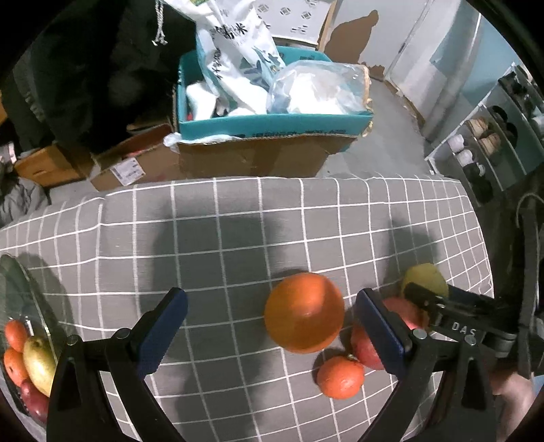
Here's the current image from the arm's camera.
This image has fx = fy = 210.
Estimate depth: the point at (338,295). Reply in plain English.
The distance between the lens and the point at (338,295) is 150 mm.

How much more remote from the camera is the point at (408,169) than the point at (173,83)? Reply in plain English.
From the viewpoint, the point at (408,169) is farther than the point at (173,83) by approximately 529 mm.

Less than 400 mm from the camera: is that where the point at (169,255) is? (yes/no)
Yes

Compute the depth of the point at (428,214) in camera coordinates. Reply in plain English.
The point at (428,214) lies at roughly 251 mm from the camera.

